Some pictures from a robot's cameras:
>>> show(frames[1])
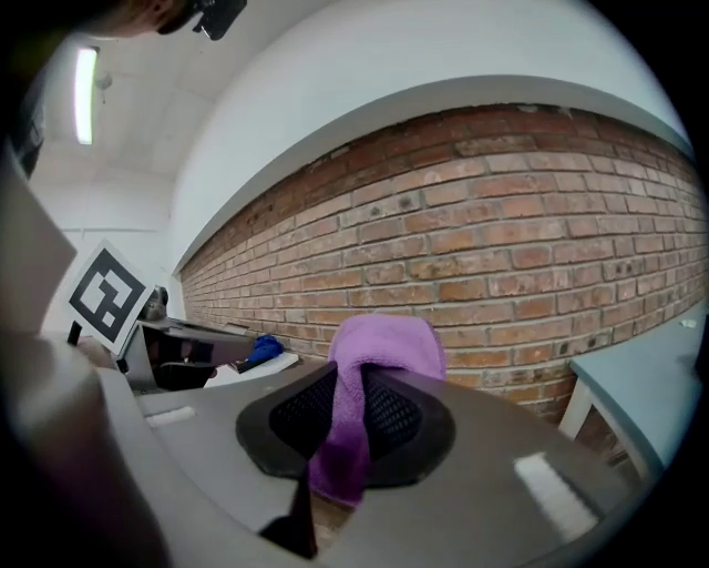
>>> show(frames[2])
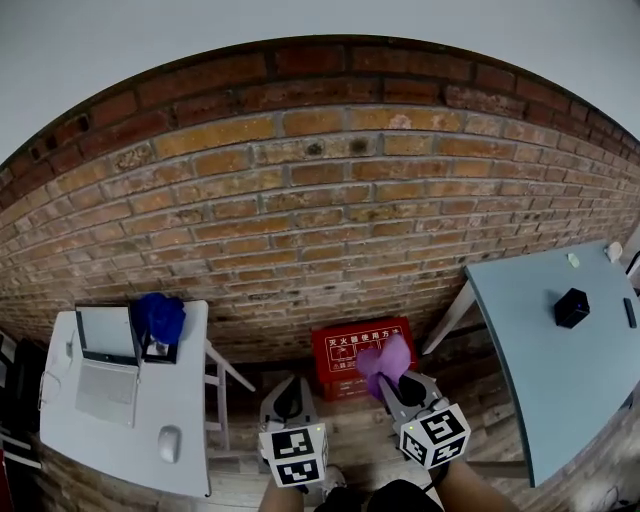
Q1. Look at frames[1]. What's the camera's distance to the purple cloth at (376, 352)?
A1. roughly 9.3 cm

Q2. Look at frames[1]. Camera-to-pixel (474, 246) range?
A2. roughly 32.5 cm

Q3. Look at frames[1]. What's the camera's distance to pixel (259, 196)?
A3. roughly 67.0 cm

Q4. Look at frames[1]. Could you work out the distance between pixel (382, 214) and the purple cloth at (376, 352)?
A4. roughly 40.1 cm

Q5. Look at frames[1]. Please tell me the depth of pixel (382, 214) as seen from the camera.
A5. roughly 42.1 cm

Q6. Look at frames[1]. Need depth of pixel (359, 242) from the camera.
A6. roughly 45.8 cm

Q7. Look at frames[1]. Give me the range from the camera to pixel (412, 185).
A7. roughly 37.8 cm

